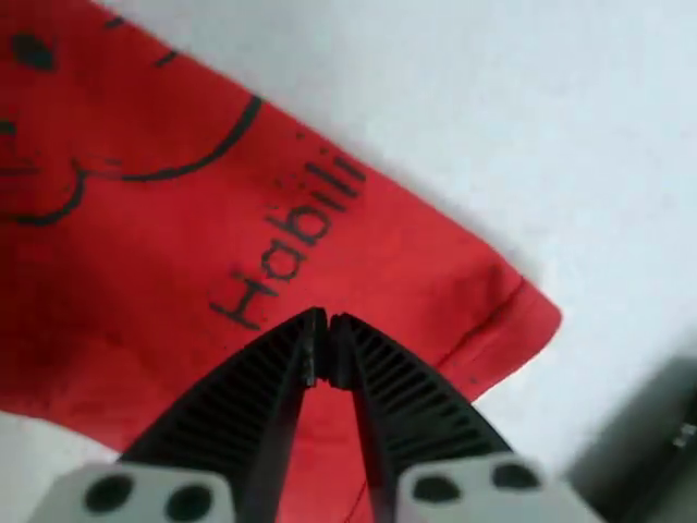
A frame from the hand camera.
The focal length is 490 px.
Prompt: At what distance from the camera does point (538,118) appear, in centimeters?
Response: 15.1 cm

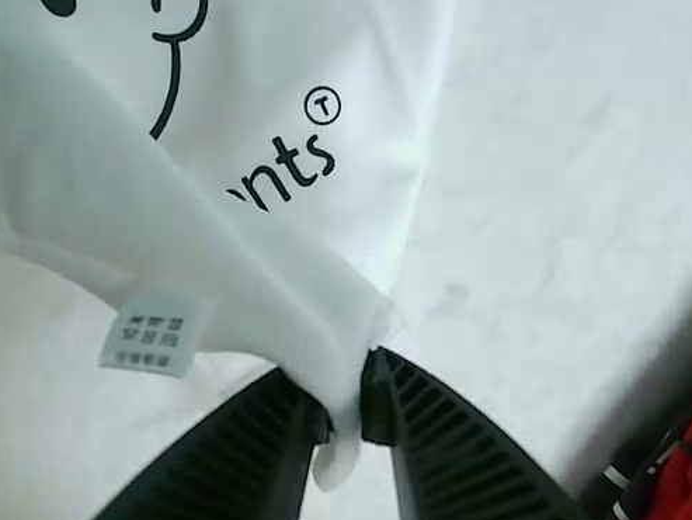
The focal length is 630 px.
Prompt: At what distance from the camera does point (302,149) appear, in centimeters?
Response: 21.8 cm

